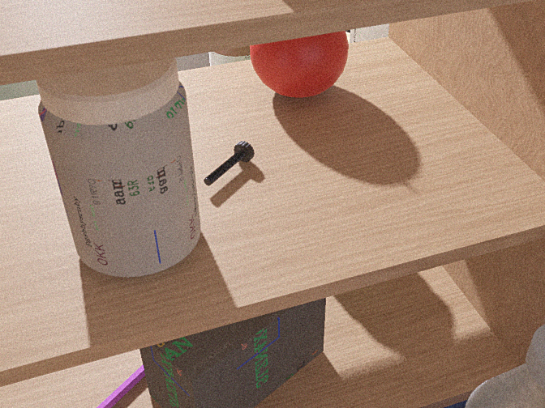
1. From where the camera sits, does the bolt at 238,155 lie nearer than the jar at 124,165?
No
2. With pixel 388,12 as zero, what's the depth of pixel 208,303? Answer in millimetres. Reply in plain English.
The extra depth of pixel 208,303 over pixel 388,12 is 82 millimetres.
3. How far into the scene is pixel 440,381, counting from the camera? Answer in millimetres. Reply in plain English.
Pixel 440,381 has a depth from the camera of 504 millimetres.
